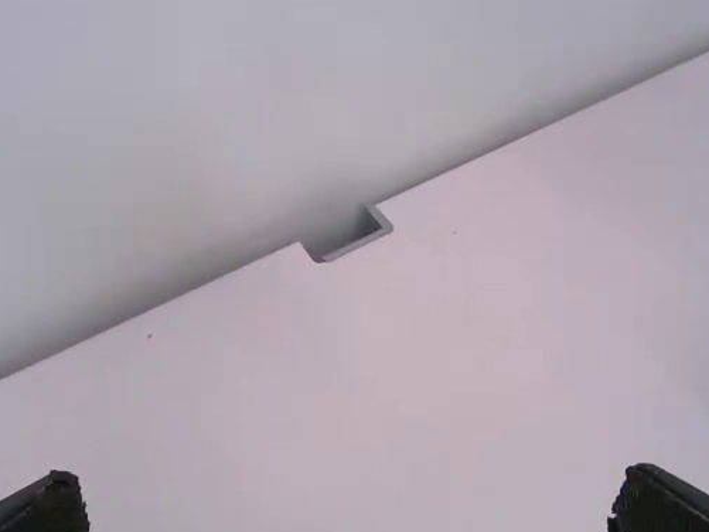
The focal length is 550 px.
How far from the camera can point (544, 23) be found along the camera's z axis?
43.5cm

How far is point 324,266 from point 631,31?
13.77 inches

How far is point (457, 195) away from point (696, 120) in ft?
0.74

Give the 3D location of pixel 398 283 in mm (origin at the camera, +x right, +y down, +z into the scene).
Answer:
(30, 13, 384)

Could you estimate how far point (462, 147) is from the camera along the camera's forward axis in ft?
1.57

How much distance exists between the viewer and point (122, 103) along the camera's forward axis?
31.0 cm

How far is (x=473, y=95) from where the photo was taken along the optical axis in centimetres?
44.6

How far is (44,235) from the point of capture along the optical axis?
335 mm

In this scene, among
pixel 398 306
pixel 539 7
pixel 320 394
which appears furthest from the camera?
pixel 539 7

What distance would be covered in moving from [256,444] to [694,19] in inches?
21.58

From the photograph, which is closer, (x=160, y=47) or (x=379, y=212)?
(x=160, y=47)

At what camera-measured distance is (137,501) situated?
0.29 meters

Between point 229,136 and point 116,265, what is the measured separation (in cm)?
11.8

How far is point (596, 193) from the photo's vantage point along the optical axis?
43.0 centimetres

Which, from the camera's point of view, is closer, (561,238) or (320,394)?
(320,394)

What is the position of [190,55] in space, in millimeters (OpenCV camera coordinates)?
(-92, -117, 313)

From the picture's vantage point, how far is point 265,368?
34.6 cm

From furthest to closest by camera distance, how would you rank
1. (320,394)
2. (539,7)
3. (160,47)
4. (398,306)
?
(539,7), (398,306), (320,394), (160,47)

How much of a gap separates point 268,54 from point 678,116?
364 millimetres

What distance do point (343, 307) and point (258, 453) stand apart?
4.42 inches

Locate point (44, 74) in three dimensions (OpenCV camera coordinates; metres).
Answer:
(-0.157, -0.097, 0.281)

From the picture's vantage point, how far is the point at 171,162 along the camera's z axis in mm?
348
